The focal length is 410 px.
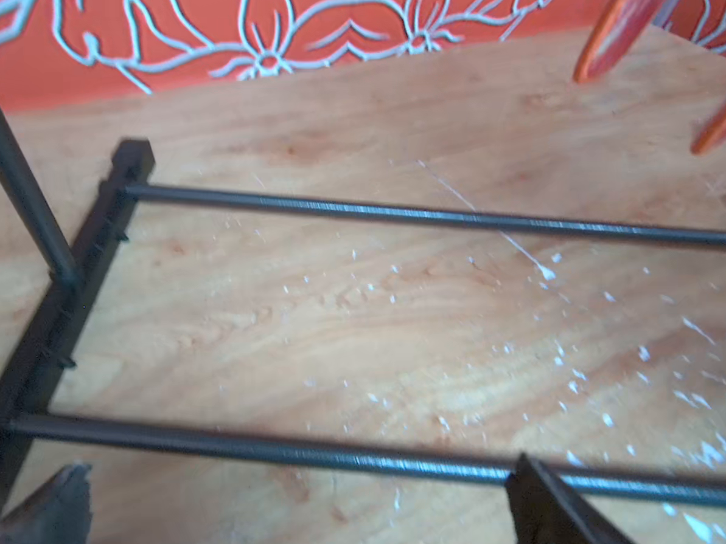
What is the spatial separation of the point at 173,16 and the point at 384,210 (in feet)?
0.994

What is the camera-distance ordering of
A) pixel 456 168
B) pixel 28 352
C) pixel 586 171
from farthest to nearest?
1. pixel 586 171
2. pixel 456 168
3. pixel 28 352

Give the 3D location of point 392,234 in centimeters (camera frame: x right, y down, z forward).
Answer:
(2.1, -3.0, 35.4)

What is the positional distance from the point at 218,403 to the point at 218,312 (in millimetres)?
62

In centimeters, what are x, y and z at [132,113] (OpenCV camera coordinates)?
(-25.5, -16.5, 40.6)

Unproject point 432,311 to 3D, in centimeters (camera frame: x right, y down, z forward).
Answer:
(4.6, 2.6, 31.1)

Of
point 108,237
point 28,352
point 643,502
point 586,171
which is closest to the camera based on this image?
point 28,352

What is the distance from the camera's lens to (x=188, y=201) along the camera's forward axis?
331mm

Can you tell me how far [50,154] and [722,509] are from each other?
543 mm

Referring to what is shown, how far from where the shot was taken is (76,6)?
0.346m

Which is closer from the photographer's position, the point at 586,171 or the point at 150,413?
the point at 150,413

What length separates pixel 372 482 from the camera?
0.764 feet

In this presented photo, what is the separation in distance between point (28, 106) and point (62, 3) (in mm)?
112

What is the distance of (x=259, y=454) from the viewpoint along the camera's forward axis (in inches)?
8.76

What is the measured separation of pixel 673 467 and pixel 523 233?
17.5cm

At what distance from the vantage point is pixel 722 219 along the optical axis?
16.95 inches

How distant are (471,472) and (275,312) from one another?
0.147 m

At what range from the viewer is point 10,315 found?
24.3cm

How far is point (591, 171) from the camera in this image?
1.487 feet

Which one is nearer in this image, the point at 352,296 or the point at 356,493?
the point at 356,493

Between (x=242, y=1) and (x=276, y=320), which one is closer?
(x=276, y=320)

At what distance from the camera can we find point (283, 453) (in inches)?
8.88

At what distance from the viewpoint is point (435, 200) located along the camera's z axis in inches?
15.33
